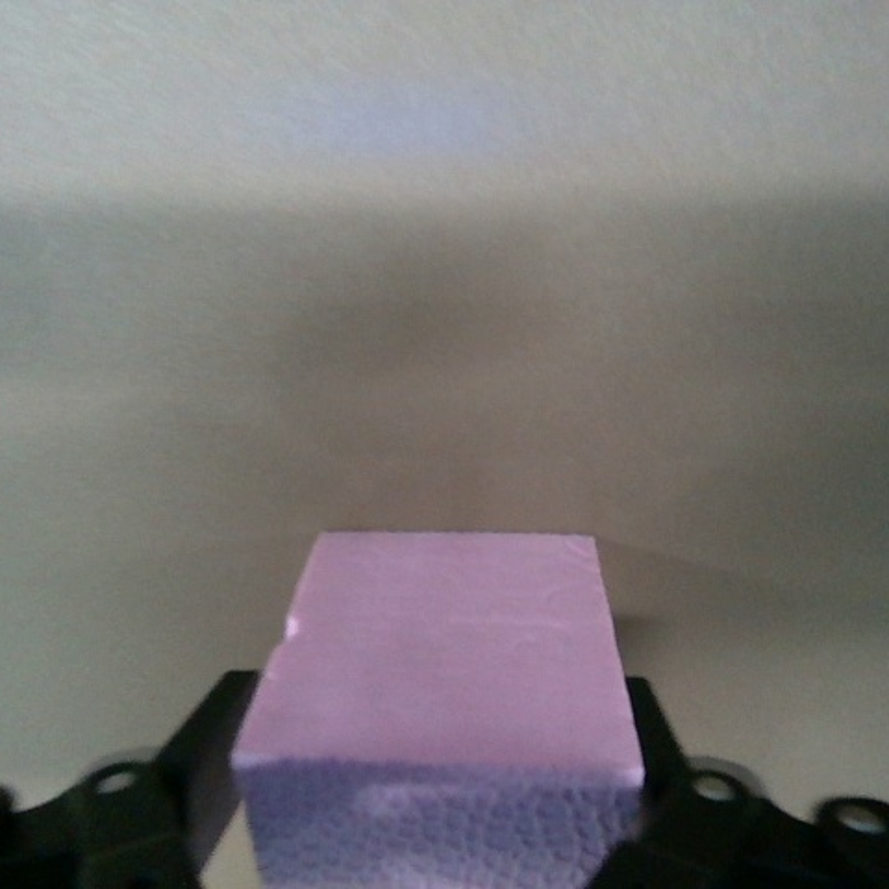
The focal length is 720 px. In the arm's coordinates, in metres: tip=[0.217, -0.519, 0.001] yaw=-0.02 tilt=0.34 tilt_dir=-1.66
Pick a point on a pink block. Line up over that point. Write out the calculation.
Pink block: pixel (438, 630)
Going straight down, the gripper lands at: (440, 685)
Gap right in the picture ≈ 0.004 m
Gap up in the picture ≈ 0.044 m
Picture right, in the arm's axes = (cos(yaw), sin(yaw)) = (cos(-0.02), sin(-0.02)) = (1.000, -0.020)
Picture up, in the arm's axes = (-sin(yaw), cos(yaw)) = (0.020, 1.000)
Move = gap right · picture right + gap up · picture up = 0.004 · (1.000, -0.020) + 0.044 · (0.020, 1.000) = (0.005, 0.044) m
Goal = tip + move = (0.217, -0.519) + (0.005, 0.044) = (0.222, -0.475) m
Length of the move = √(0.005² + 0.044²) = 0.044 m
Lined up already (within 0.02 m)? 0.044 ≥ 0.02, so no
